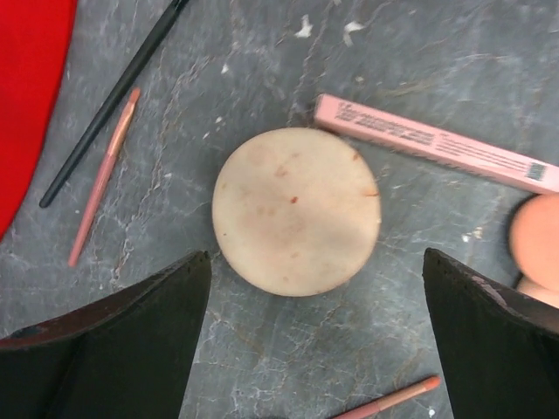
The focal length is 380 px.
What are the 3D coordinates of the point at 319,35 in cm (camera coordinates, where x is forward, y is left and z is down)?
(19.4, -2.1, -9.0)

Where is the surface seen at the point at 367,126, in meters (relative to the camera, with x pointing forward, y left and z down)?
(0.177, -0.042, -0.040)

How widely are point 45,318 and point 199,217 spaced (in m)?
0.107

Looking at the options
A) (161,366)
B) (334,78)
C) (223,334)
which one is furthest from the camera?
(223,334)

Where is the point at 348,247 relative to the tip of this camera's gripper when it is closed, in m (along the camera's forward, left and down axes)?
(0.044, -0.021, 0.001)

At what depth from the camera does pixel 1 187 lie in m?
0.217

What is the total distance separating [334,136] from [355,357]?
0.126 meters

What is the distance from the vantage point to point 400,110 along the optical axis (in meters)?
0.195

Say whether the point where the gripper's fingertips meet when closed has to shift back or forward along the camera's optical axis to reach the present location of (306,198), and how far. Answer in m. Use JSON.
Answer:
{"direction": "forward", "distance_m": 0.044}

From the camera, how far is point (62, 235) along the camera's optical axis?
221 mm

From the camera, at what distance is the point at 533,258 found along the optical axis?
0.183 m

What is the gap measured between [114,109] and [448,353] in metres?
0.196

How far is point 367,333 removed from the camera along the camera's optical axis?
0.211 meters

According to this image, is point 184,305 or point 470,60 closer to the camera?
point 184,305

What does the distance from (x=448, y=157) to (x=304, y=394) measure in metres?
0.156

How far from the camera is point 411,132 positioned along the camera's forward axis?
0.176 m

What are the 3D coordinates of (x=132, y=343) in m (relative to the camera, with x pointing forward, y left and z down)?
(0.090, 0.033, 0.031)

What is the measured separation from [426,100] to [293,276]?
0.116 metres

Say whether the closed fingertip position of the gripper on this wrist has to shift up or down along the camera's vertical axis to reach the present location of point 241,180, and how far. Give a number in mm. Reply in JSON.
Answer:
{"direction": "up", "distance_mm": 34}

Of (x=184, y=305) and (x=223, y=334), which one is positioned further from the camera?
(x=223, y=334)

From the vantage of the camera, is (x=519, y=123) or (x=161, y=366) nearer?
(x=161, y=366)

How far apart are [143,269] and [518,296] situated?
188mm

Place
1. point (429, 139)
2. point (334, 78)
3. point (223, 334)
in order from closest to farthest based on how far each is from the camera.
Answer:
point (429, 139) < point (334, 78) < point (223, 334)

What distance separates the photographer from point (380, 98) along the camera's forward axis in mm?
195

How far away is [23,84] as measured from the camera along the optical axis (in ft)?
0.674

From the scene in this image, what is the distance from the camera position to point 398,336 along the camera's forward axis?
21.0cm

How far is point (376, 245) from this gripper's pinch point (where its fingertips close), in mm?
69
